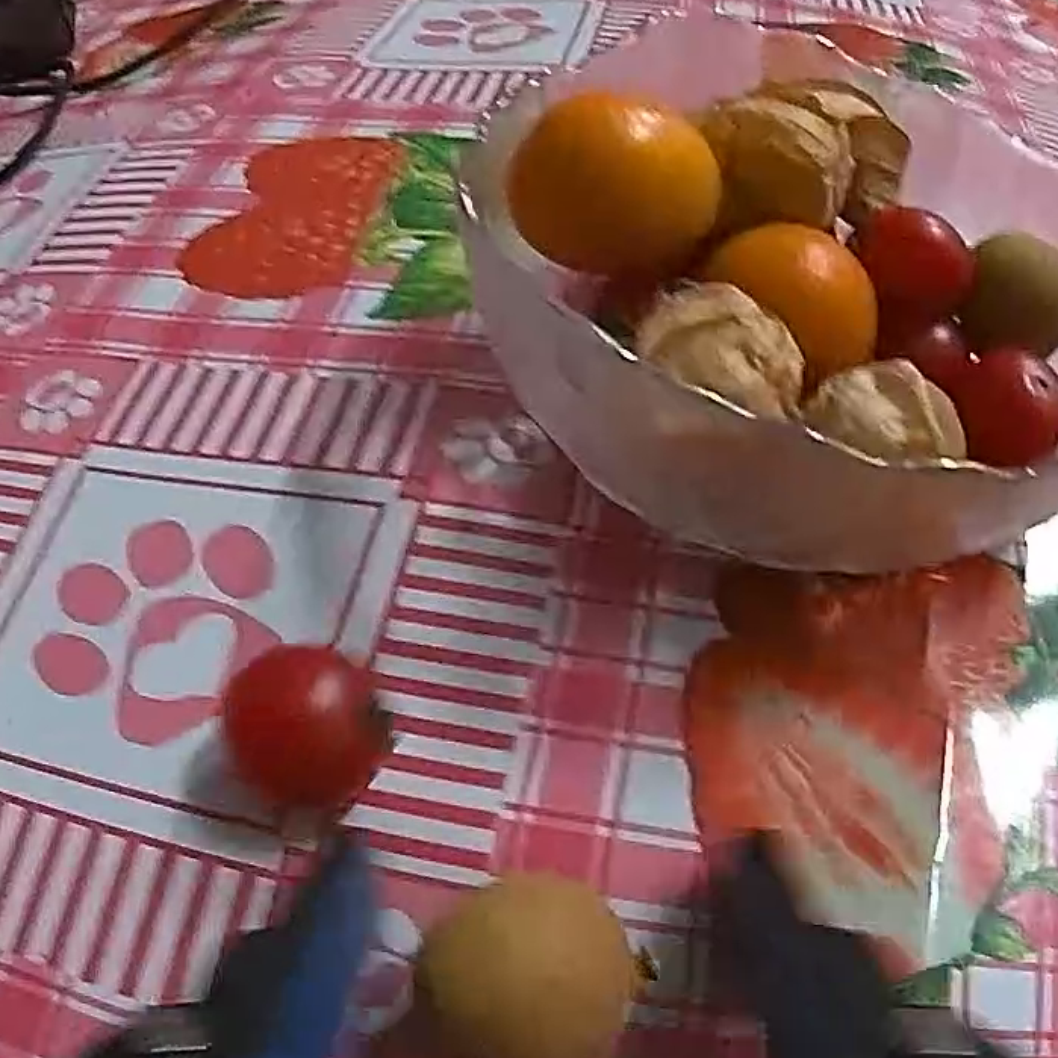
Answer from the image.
Query: Would a robot that believes the round yellow-brown fruit seen at <525, 987> is further left than the cherry tomato seen at <306, 722> in this view be mistaken?
Result: Yes
Query: Sweeping the round yellow-brown fruit seen at <525, 987> away from the cherry tomato seen at <306, 722> means moving it which way in the image, right or left?
Result: Right
